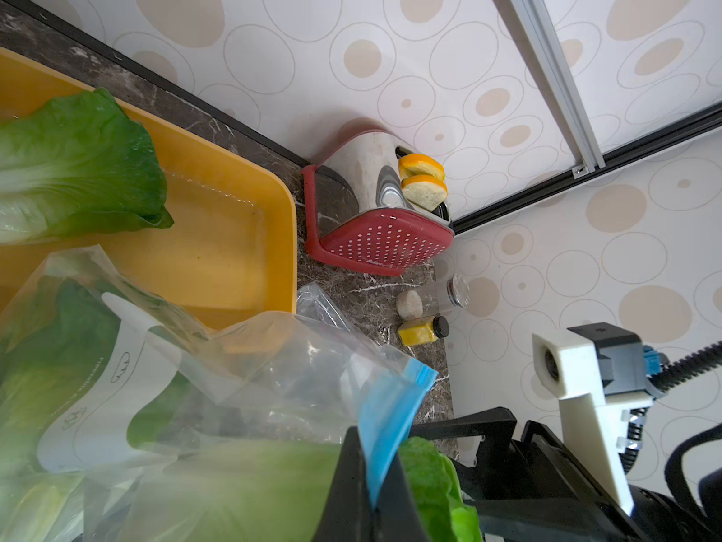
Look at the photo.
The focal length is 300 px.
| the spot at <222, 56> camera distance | 46.0 centimetres |
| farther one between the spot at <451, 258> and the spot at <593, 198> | the spot at <451, 258> |
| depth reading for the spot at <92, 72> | 38.9 centimetres |
